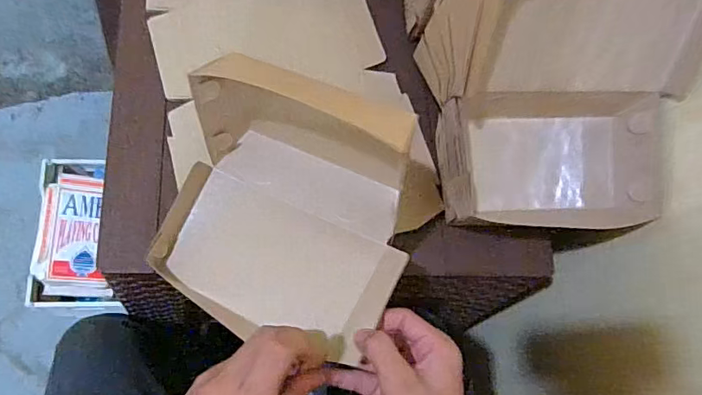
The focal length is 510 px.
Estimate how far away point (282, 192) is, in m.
0.367
